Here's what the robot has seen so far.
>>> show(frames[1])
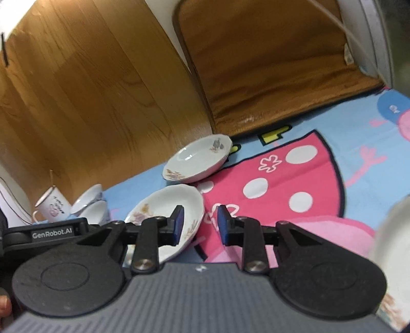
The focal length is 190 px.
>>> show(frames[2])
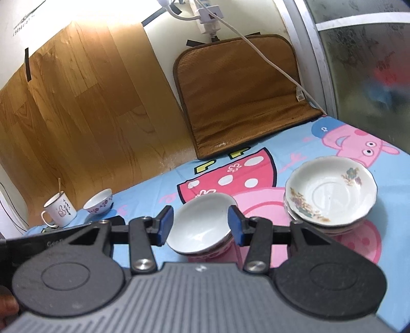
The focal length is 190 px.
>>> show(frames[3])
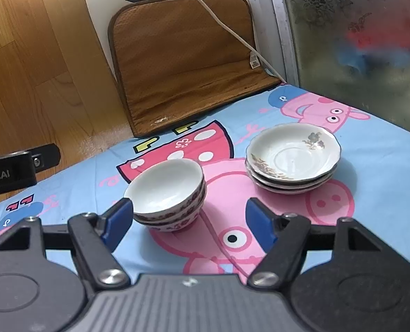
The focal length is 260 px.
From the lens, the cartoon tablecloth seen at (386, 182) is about 261 mm away.
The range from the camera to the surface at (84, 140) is 556 mm.
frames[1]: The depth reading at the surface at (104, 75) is 334 mm.
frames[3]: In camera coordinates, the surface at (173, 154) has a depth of 433 mm.
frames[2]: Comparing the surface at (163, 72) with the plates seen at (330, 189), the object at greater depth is the surface at (163, 72).
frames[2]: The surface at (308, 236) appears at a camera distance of 76 mm.
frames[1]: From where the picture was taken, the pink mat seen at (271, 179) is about 197 mm away.
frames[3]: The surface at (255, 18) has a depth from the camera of 614 mm.
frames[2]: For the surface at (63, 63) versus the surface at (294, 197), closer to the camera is the surface at (294, 197).
